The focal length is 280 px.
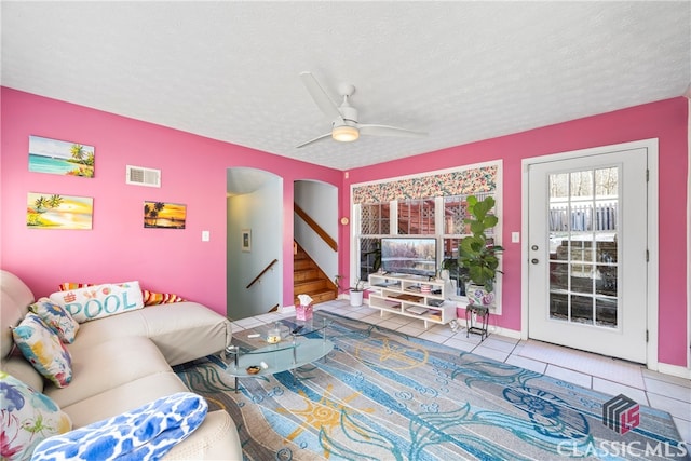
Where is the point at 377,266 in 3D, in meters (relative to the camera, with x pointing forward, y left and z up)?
(4.95, -0.57, -0.64)

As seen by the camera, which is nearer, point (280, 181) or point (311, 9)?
point (311, 9)

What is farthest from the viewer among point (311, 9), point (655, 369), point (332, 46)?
point (655, 369)

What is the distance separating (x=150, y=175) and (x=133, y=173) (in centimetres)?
15

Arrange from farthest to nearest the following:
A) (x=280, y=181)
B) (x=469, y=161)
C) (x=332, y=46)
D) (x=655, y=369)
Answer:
(x=280, y=181), (x=469, y=161), (x=655, y=369), (x=332, y=46)

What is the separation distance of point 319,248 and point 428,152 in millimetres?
2885

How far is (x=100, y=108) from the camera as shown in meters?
2.75

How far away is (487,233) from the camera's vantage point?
3.60m

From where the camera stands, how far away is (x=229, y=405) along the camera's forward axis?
204 centimetres

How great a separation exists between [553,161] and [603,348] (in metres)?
2.01

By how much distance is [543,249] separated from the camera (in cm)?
314

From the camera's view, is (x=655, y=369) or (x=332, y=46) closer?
(x=332, y=46)

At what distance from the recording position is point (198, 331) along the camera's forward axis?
252 cm

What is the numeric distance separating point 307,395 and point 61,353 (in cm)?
158

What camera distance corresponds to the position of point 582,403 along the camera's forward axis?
2.06 metres

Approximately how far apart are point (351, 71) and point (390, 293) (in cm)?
309

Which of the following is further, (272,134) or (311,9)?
(272,134)

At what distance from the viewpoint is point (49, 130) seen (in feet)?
8.34

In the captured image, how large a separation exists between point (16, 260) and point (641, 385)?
17.9ft

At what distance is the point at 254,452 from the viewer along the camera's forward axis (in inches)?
63.0

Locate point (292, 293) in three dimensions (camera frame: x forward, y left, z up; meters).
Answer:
(4.56, 0.88, -1.04)

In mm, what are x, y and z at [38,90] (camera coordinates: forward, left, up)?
(2396, 2669, 1220)

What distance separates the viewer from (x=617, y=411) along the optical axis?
6.49 ft
